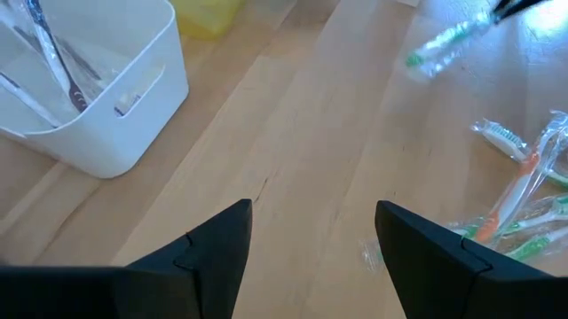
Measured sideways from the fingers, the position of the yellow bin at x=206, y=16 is ten centimetres to the left.
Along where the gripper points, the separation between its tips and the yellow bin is twenty-four centimetres.
